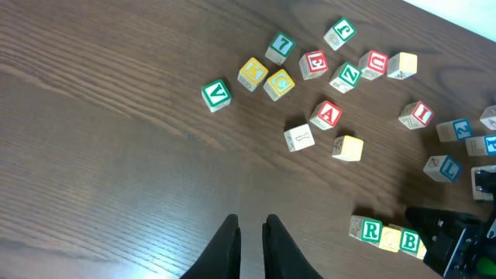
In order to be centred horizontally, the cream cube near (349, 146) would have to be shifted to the left.
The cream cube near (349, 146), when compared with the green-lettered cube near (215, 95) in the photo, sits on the right.
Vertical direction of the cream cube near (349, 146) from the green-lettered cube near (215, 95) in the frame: down
